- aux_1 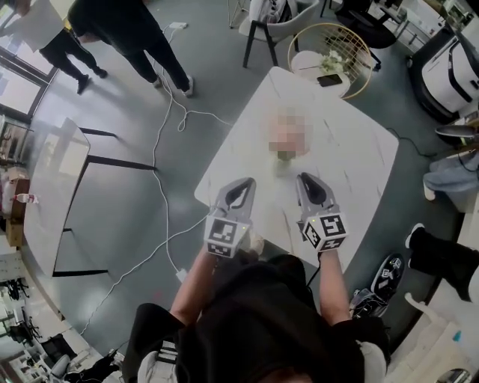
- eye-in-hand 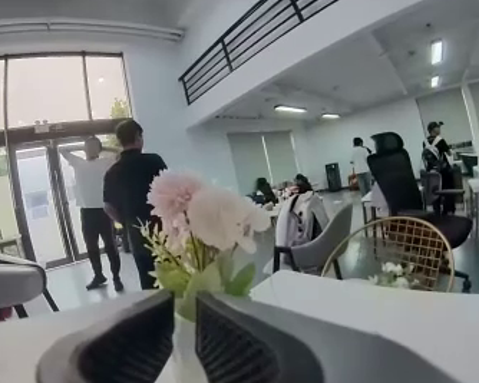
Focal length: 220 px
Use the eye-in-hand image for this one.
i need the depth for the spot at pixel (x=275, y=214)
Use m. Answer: The camera is 1.98 m from the spot at pixel (x=275, y=214).
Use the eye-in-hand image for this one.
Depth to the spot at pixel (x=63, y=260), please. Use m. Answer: Depth: 3.10 m.
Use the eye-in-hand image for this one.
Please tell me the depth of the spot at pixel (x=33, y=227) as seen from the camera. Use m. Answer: Maybe 2.74 m.
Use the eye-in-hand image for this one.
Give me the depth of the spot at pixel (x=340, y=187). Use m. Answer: Close to 7.25 m.
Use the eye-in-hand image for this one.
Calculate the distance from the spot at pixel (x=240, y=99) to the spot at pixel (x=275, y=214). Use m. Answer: It's about 2.53 m.
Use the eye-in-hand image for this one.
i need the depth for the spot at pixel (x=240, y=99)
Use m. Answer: About 3.71 m from the camera.
